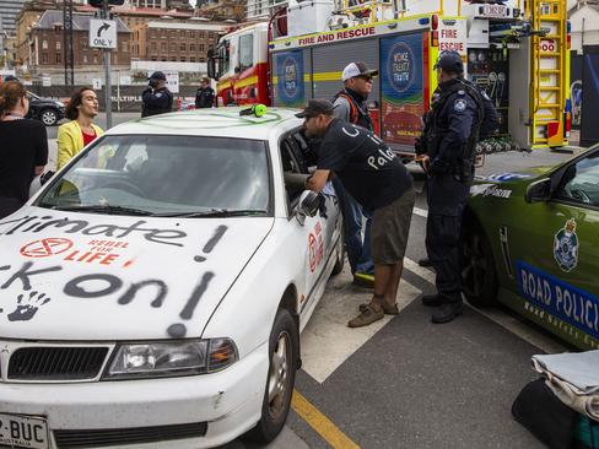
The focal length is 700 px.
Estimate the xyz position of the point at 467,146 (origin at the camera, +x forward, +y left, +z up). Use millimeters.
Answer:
(4804, -1163, 541)

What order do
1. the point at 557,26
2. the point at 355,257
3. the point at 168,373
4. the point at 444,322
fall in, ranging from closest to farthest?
the point at 168,373, the point at 444,322, the point at 355,257, the point at 557,26

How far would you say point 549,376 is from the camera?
10.8ft

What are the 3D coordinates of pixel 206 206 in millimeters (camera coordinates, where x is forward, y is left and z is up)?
(3969, 527, 101)

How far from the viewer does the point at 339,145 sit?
179 inches

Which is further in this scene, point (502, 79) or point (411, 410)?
point (502, 79)

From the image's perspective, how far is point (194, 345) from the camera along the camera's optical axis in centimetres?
279

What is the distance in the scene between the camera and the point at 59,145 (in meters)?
5.59

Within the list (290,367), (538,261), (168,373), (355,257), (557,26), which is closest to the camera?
(168,373)

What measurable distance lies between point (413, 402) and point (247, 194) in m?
1.50

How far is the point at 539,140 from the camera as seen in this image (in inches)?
423

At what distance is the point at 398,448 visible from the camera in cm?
330

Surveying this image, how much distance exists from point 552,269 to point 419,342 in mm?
1045

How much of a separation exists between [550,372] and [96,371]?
6.82 feet

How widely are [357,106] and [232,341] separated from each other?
13.0 feet

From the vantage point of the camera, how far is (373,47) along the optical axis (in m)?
10.6

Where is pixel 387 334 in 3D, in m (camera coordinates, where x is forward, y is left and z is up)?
(4.83, -0.61, -0.76)

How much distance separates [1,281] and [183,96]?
209 feet

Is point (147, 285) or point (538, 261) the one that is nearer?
point (147, 285)

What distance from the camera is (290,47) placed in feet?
42.9

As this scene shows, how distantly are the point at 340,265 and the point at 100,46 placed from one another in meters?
7.25

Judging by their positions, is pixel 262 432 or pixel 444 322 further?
pixel 444 322

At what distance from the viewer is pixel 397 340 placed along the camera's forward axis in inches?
185
